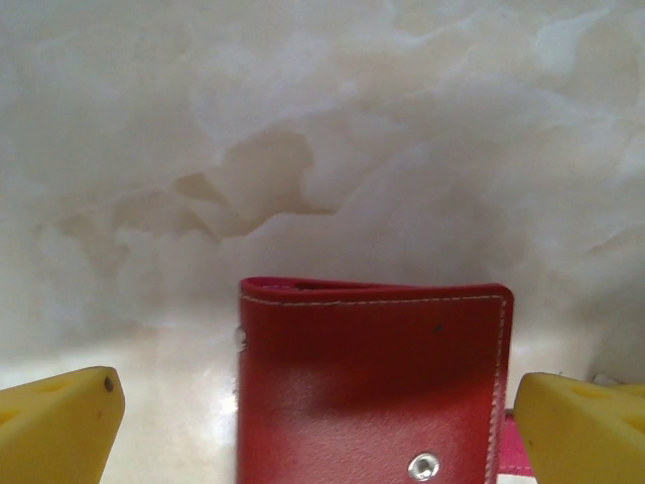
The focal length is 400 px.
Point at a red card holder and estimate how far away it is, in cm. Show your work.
Position in the image: (373, 383)
Endpoints: (238, 380), (504, 386)
Size in pixels = sqrt((504 - 238)^2 + (386 - 380)^2) = 266 px
Real size: about 7.4 cm
Depth = focal length * real size / size in pixels = 400 * 7.4 / 266 = 11.1 cm
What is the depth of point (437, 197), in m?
0.116
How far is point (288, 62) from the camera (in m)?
0.109
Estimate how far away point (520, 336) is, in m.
0.124
